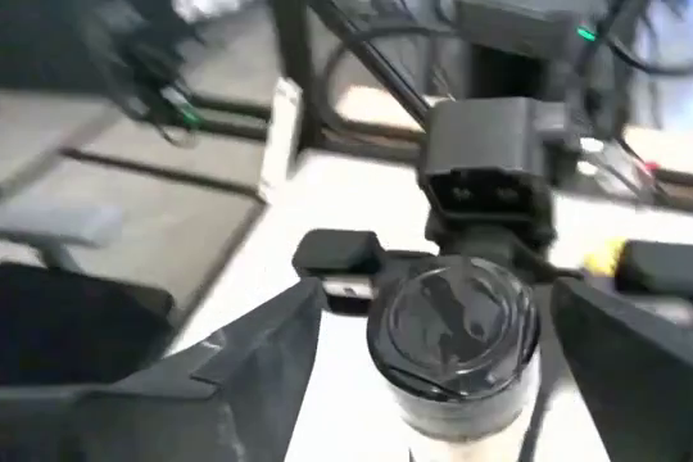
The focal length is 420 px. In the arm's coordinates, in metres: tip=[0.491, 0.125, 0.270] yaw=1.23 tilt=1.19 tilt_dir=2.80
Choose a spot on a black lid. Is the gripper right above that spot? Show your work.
Black lid: at (451, 321)
Where the gripper would land: (445, 325)
Error right in the image ≈ 0.002 m
Error up in the image ≈ 0.002 m
Image right, in the arm's axes = (cos(yaw), sin(yaw)) = (cos(1.23), sin(1.23)) = (0.334, 0.942)
Image up, in the arm's axes = (-sin(yaw), cos(yaw)) = (-0.942, 0.334)
Move = error right · image right + error up · image up = 0.002 · (0.334, 0.942) + 0.002 · (-0.942, 0.334) = (-0.001, 0.003) m
New position = tip + move = (0.491, 0.125) + (-0.001, 0.003) = (0.490, 0.128) m
Distance to move = √((-0.001)² + 0.003²) = 0.003 m
Lined up (within 0.02 m)? 0.003 < 0.02, so yes
